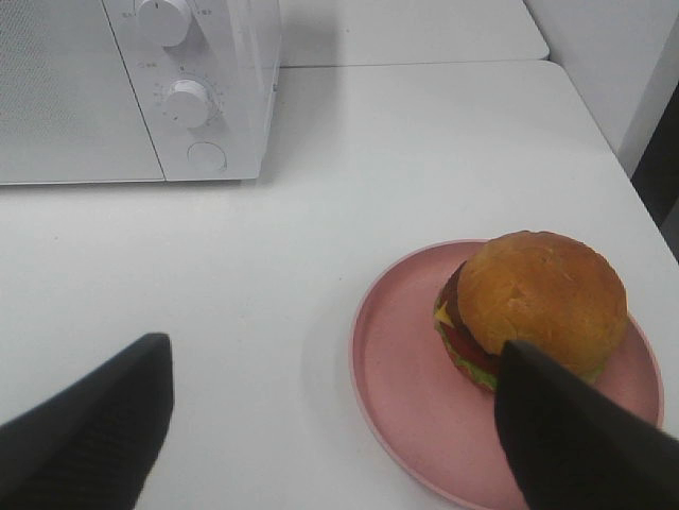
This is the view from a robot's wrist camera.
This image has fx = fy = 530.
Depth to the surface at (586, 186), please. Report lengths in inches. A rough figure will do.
20
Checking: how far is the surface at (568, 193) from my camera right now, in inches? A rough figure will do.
20
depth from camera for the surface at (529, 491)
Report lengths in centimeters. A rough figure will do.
11
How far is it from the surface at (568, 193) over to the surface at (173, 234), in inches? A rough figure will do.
15
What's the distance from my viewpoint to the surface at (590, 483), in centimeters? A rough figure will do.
9
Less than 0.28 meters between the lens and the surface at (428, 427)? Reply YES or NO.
NO
